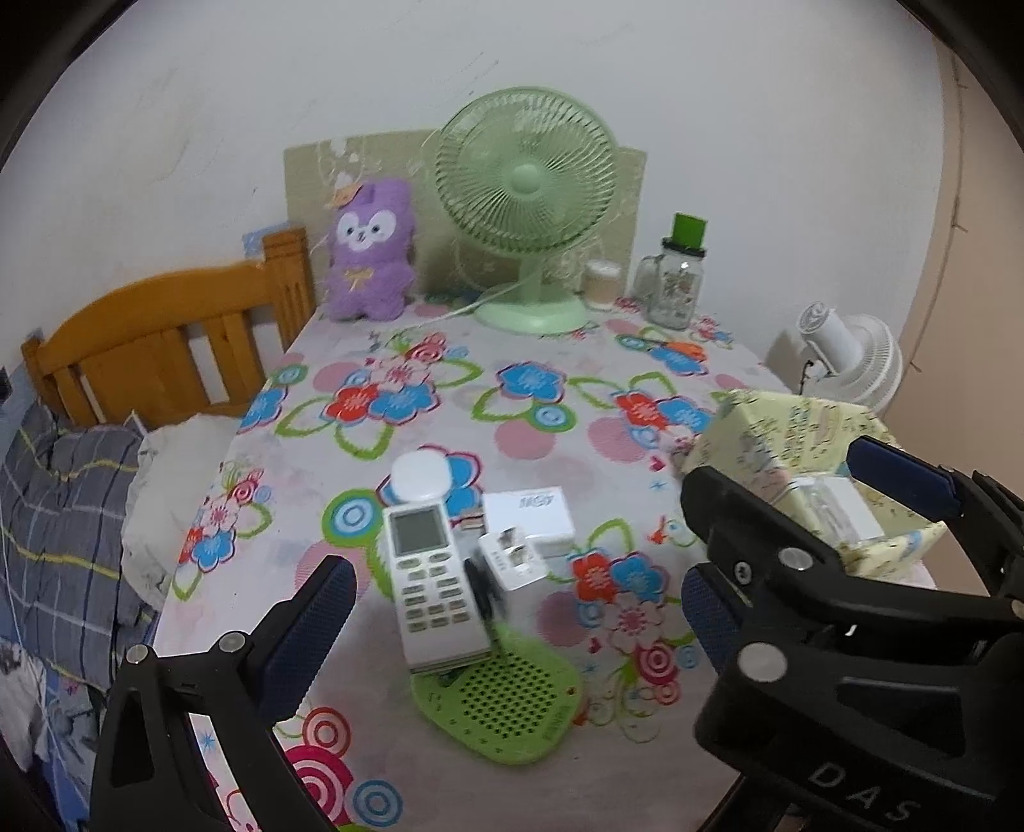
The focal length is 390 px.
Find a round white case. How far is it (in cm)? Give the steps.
Position in the image: (420, 477)
Opposite edges: (389, 476), (452, 474)
Span in the image = √((452 - 389)² + (476 - 474)²) = 63 px
True span ≈ 4.8 cm
Depth = focal length · true span / span in the image = 390 · 4.8 / 63 = 29.7 cm
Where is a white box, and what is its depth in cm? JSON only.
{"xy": [530, 515], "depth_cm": 25.4}
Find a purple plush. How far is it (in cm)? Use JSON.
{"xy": [371, 250], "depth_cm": 47.0}
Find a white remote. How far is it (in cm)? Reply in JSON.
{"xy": [430, 579], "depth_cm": 21.3}
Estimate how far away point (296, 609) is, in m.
0.078
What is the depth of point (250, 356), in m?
0.590
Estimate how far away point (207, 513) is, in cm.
25.2
